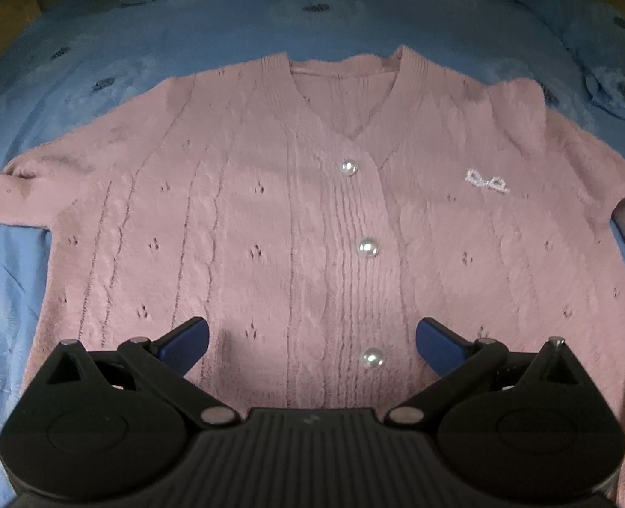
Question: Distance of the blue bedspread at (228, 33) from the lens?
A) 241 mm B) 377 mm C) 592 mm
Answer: B

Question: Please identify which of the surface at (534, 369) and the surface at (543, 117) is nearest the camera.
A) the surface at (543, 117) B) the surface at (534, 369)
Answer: B

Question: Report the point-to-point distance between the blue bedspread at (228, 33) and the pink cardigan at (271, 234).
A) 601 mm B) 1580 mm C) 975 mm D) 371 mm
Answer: D

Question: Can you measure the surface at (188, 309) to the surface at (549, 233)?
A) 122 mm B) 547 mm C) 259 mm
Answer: C

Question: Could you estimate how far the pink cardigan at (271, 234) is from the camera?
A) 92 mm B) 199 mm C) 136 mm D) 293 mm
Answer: B

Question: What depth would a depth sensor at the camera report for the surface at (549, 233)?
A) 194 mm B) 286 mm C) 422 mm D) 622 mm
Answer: A

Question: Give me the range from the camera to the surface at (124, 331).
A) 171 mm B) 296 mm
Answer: A

